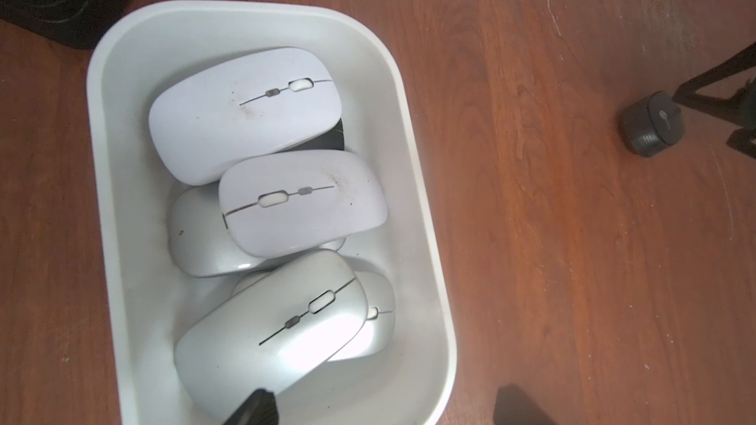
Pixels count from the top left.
How wide is the white mouse at (261, 103) from the gripper's point of view in cm? around 5.5 centimetres
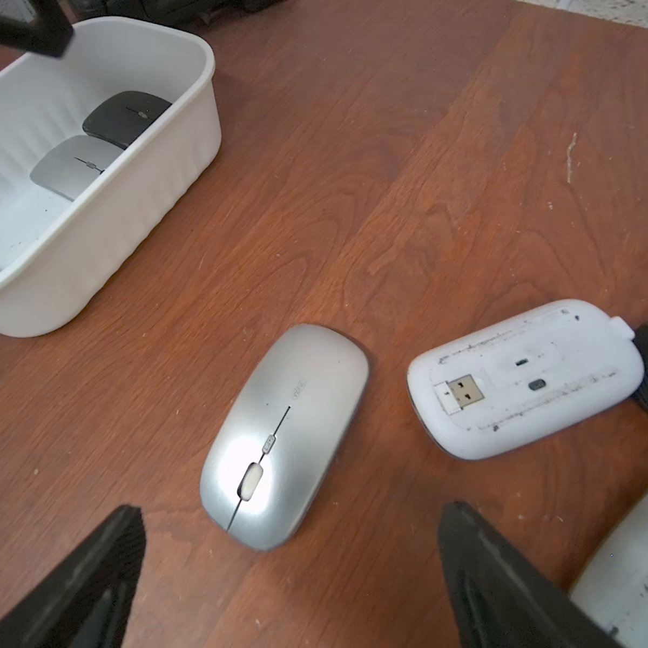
How wide is the mouse at (284, 428) from the gripper's point of view in cm? around 5.5 centimetres
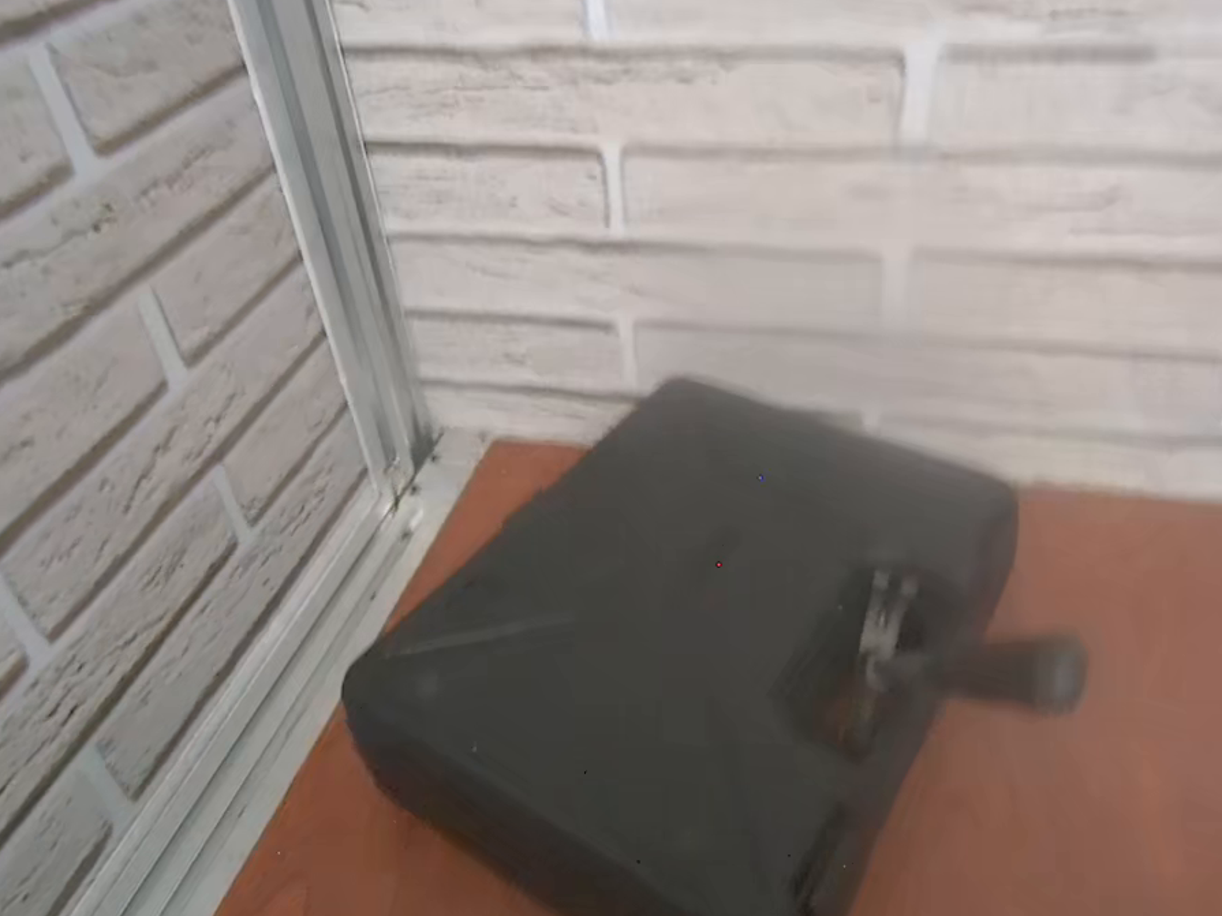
How wide is the black case at (591, 711) from the gripper's point of view in cm? around 17.9 centimetres
